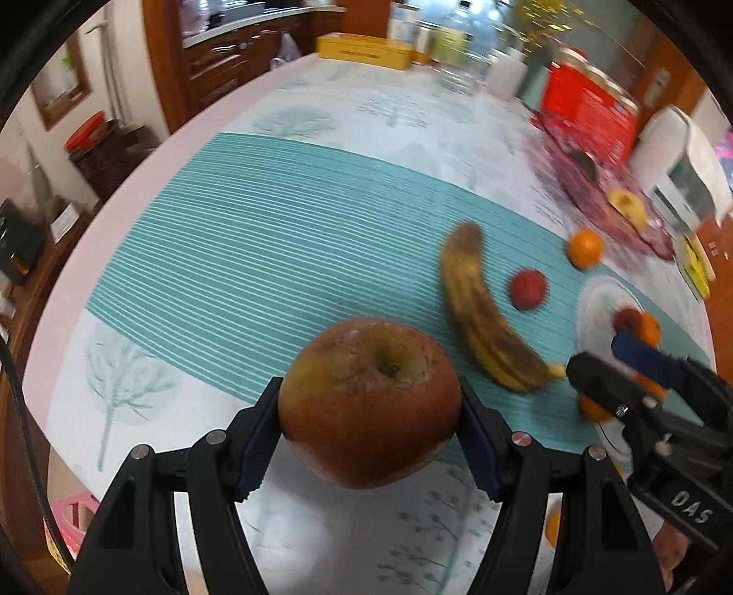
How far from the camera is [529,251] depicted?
220 millimetres

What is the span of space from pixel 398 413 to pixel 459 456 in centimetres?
10.0

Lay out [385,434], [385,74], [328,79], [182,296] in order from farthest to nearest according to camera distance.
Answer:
[385,74], [328,79], [182,296], [385,434]

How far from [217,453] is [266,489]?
0.080 m

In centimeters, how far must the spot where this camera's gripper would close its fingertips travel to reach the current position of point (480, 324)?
7.2

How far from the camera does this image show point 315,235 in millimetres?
192

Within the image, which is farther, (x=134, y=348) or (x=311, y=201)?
(x=311, y=201)

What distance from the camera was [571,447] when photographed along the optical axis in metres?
0.151

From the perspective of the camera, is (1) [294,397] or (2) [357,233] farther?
(2) [357,233]

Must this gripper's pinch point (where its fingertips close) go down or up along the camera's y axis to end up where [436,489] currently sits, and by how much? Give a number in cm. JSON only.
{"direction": "down", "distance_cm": 6.8}

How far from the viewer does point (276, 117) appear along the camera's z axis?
25.8 centimetres

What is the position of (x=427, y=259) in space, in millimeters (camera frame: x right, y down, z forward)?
(45, -37, 197)

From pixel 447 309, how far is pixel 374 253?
0.062 m

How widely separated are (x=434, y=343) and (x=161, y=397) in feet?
0.514

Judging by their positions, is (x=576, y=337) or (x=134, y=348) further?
(x=576, y=337)

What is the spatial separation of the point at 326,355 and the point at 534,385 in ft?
0.432

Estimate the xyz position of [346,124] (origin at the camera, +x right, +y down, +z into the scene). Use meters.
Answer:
(-0.020, -0.206, 0.263)

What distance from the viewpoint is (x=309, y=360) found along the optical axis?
0.087 metres

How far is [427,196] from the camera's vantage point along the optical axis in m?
0.226

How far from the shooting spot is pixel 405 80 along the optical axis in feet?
1.180

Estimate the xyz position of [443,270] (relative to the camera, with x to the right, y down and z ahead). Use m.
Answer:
(0.049, -0.025, 0.170)

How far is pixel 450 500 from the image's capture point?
0.431ft

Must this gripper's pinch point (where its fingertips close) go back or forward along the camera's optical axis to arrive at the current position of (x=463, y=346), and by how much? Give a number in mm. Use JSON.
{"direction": "forward", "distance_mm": 42}

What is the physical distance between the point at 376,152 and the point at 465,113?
0.713 feet

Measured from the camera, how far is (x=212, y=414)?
135 millimetres

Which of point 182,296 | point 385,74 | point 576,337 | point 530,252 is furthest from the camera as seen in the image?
point 385,74

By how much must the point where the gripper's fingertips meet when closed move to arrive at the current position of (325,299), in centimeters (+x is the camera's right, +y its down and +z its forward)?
(-2.4, -4.2, 4.3)
